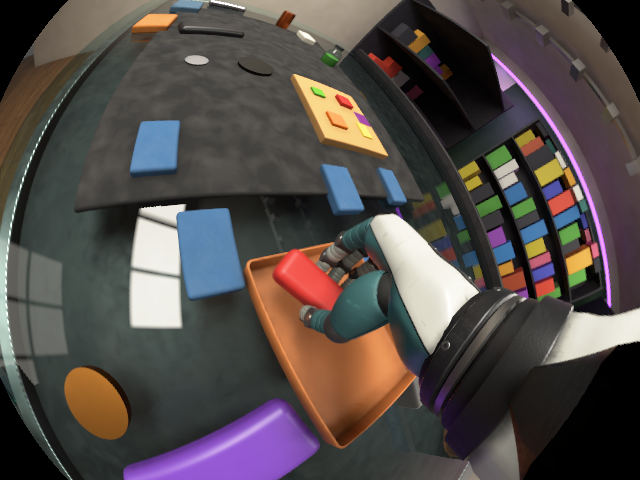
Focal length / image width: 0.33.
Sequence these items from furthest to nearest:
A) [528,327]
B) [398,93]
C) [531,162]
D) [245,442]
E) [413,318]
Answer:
1. [531,162]
2. [398,93]
3. [245,442]
4. [413,318]
5. [528,327]

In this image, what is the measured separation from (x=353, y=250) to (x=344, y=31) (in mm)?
3565

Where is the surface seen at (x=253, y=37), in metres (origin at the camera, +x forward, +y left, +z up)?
(0.461, 0.232, 0.706)

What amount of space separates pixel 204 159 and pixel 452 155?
428.7cm

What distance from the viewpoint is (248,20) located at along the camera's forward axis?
0.532 meters

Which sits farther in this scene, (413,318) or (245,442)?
(245,442)

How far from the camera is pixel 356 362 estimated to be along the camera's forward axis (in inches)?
8.76

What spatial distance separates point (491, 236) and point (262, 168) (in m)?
3.134

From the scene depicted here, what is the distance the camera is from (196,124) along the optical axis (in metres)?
0.240

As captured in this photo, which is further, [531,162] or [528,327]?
[531,162]

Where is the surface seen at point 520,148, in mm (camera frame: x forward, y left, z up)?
(1718, -2728, 1245)

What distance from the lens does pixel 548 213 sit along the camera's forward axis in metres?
1.576

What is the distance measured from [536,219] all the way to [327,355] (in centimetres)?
327.5

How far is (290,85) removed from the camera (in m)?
0.422

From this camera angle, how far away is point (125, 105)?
17.3cm

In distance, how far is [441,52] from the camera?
2.050 m

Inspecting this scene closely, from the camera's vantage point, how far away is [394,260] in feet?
0.316

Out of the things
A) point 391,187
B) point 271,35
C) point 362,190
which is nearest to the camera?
point 362,190

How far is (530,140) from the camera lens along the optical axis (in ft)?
5.198

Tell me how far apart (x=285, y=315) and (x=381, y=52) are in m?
3.494

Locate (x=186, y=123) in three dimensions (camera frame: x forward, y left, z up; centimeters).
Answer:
(23.1, 19.6, 17.1)

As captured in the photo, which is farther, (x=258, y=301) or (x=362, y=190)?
(x=362, y=190)

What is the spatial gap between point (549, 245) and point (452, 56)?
343.8 cm
